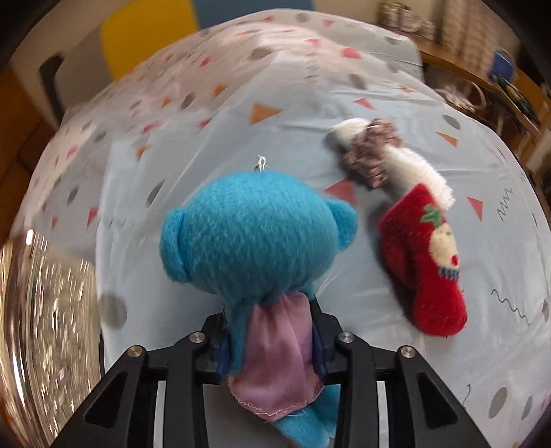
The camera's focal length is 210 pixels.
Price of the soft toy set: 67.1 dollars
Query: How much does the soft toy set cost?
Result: 67.1 dollars
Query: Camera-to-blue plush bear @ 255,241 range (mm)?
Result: about 70 millimeters
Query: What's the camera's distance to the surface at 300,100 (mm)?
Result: about 181 millimeters
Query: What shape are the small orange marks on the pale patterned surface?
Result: They are roughly triangular.
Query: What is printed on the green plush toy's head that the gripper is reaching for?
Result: The plush toy nearest the gripper is blue, not green, and no print is visible on its head.
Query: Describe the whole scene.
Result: A black two-fingered gripper is at the bottom of the view, around a soft toy with a pink patch. Other small soft items lie farther back on a pale surface covered in scattered coloured shapes. The background is blurry, with a ridged, shiny object along the left edge.
